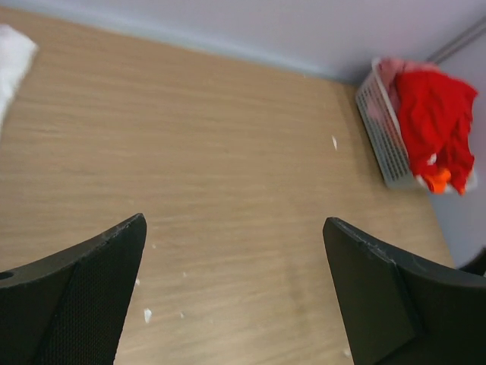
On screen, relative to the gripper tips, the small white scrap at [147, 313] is lower.
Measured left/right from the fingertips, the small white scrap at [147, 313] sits 12.2 centimeters left.
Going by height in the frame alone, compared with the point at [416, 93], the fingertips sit lower.
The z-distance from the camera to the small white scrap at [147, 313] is 38.7 centimeters.
